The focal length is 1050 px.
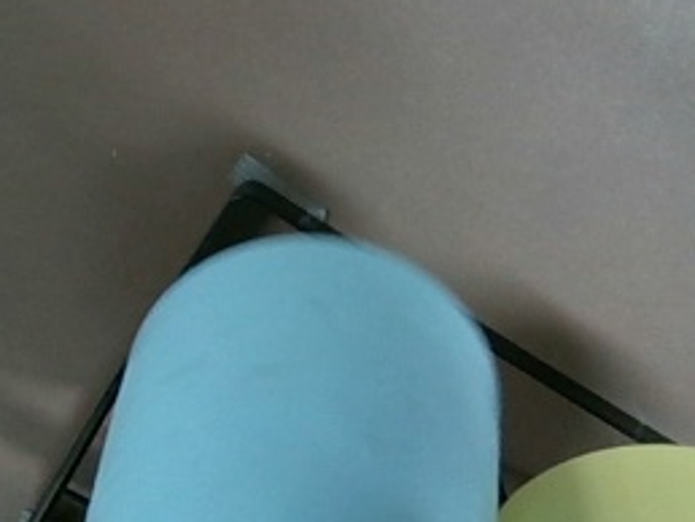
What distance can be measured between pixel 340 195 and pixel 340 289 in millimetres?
98

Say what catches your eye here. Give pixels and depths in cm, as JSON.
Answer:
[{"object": "light blue cup", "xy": [286, 499], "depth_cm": 13.9}]

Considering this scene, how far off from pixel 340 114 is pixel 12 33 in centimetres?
8.6

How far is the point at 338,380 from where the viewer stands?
16.1 centimetres

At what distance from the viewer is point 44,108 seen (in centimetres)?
27.1

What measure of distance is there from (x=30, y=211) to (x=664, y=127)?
16.9cm

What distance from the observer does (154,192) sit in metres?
0.28

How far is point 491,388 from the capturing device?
0.19 meters

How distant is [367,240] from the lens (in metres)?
0.28

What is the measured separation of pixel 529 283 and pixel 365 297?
0.11 meters

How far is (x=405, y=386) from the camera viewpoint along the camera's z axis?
16.6cm

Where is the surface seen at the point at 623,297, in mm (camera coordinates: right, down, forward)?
(75, 10, 285)

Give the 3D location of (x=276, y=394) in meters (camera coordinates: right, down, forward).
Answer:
(-0.011, 0.020, 0.157)

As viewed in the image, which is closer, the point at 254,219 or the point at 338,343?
the point at 338,343

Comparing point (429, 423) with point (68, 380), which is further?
point (68, 380)

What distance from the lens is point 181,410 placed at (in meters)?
0.16

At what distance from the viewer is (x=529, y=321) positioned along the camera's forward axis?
288 mm

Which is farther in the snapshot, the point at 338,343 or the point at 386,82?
the point at 386,82
